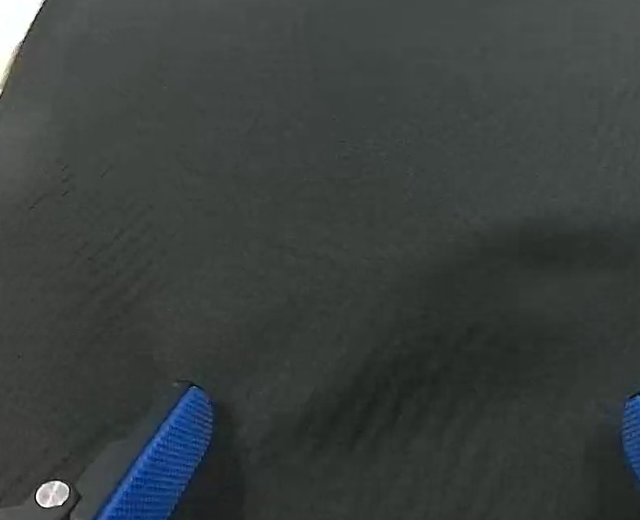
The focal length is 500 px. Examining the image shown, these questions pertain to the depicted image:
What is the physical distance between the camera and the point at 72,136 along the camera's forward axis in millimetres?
192

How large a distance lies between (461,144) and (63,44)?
0.22m

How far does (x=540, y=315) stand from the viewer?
4.96 inches

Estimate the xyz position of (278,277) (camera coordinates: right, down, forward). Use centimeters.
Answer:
(-1.2, 0.5, 14.1)

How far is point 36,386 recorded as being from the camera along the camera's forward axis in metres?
0.13

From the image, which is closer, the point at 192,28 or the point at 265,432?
the point at 265,432

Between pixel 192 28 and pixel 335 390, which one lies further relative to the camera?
pixel 192 28

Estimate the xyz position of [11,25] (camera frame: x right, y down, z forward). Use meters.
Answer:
(-0.280, -0.194, 0.344)

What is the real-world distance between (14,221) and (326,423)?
141 millimetres

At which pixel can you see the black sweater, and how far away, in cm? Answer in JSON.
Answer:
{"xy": [412, 191], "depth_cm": 15.4}

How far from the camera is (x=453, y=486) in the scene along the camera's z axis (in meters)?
0.11

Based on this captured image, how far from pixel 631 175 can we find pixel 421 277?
89mm

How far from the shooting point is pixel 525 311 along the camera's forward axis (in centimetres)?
12.7

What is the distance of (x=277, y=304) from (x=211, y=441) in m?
0.04

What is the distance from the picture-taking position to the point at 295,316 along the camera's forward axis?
13.3 centimetres

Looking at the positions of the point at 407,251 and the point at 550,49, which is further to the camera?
the point at 550,49

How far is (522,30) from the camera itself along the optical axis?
0.700 feet

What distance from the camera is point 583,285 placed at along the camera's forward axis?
130mm
